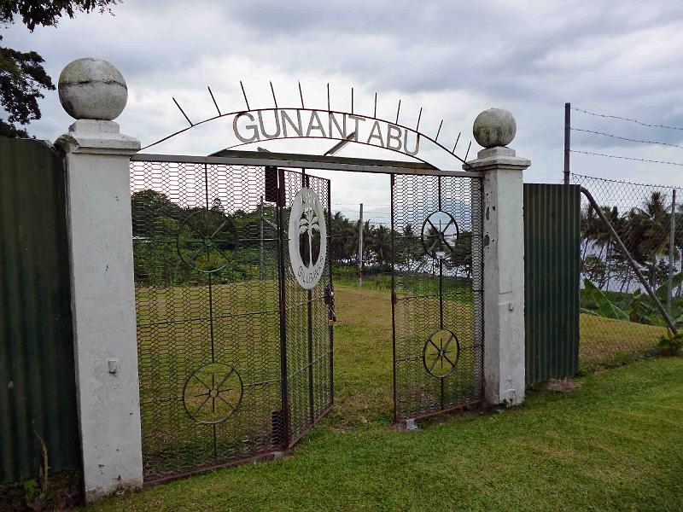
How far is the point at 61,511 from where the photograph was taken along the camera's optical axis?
2941 millimetres

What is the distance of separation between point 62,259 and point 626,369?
570 centimetres

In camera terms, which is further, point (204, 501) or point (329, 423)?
point (329, 423)

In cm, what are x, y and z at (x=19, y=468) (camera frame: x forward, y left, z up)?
(294, 188, -125)

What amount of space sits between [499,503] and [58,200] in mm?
3179

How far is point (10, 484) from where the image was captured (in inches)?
119

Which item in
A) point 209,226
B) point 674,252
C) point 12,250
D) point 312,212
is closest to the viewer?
point 12,250

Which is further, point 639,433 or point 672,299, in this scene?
point 672,299

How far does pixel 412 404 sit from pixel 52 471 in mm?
3013

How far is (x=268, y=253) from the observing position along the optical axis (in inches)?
148

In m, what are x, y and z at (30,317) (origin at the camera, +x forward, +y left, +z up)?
(2.94, 1.82, -0.36)

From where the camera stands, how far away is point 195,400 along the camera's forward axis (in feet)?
15.4

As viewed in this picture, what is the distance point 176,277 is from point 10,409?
118 cm

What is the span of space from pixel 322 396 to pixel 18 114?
486 inches

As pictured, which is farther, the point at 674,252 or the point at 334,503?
the point at 674,252

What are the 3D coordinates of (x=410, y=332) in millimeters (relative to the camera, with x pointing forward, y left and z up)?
(4641, -633, -704)

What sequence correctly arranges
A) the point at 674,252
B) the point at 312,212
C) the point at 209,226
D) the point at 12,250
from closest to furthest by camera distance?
the point at 12,250 < the point at 209,226 < the point at 312,212 < the point at 674,252

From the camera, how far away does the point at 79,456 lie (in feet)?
10.2

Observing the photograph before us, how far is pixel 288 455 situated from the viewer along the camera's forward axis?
378 cm

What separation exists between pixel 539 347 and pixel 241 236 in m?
3.22

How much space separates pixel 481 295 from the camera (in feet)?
15.4

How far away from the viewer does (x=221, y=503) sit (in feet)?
9.82

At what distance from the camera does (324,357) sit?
184 inches
